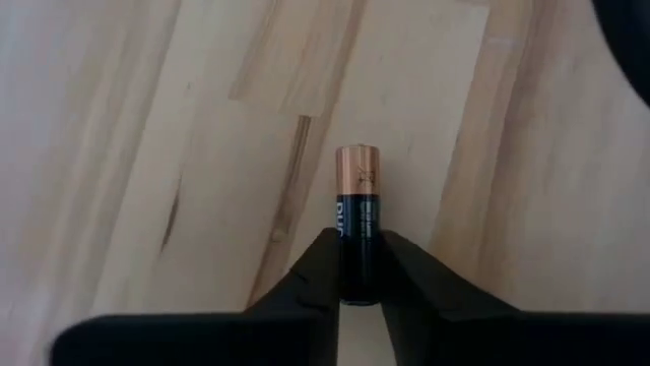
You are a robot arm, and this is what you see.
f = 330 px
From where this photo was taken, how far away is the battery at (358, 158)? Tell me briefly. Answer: The range from the camera to the battery at (358, 158) is 3.8 inches.
